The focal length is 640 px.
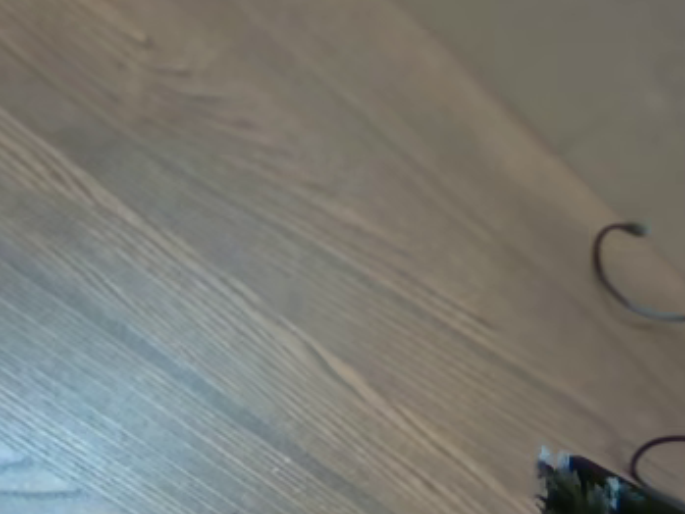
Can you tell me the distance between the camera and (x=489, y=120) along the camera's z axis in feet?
2.209

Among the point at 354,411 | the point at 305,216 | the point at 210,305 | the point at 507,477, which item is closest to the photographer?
the point at 210,305

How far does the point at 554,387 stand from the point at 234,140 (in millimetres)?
361

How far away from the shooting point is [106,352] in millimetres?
356

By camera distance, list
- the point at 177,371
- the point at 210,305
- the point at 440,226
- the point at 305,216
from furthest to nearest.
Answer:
the point at 440,226 → the point at 305,216 → the point at 210,305 → the point at 177,371

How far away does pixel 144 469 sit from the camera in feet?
1.146

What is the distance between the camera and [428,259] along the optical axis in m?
0.552

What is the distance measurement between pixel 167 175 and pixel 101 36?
0.109 meters

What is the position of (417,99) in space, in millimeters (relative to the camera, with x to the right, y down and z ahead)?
(67, -148, 613)

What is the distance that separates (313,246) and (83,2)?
0.778ft

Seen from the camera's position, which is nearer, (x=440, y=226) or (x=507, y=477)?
(x=507, y=477)

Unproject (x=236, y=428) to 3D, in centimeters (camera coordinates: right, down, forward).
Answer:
(-6.7, 10.8, 39.4)

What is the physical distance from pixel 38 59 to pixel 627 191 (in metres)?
0.627

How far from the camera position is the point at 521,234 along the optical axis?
2.111ft

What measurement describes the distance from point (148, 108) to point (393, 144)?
0.753ft

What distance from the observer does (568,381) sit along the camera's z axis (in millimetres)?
615

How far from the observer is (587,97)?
2.229ft

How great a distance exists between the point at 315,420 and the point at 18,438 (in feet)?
0.630

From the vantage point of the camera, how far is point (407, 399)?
48.9cm

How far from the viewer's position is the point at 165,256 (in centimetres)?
40.0

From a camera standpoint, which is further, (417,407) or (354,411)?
(417,407)

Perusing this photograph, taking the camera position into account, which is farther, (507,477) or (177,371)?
(507,477)

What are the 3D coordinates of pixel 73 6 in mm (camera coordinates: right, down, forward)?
(-184, -173, 415)
